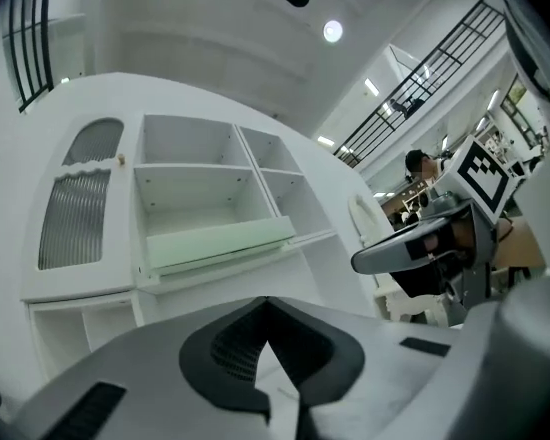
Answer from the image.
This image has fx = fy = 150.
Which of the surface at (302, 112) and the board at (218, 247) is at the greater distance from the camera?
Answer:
The surface at (302, 112) lies farther out.
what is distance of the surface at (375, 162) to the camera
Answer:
It's roughly 3.829 m from the lens.
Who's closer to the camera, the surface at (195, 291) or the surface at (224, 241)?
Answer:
The surface at (224, 241), it seems.
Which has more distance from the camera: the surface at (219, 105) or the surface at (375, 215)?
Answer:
Looks like the surface at (375, 215).
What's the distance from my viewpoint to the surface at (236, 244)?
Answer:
Roughly 0.294 m from the viewpoint.
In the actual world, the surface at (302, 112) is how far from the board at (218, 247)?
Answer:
Close to 5.453 m.
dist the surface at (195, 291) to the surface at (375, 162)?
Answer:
It's about 5.035 m.
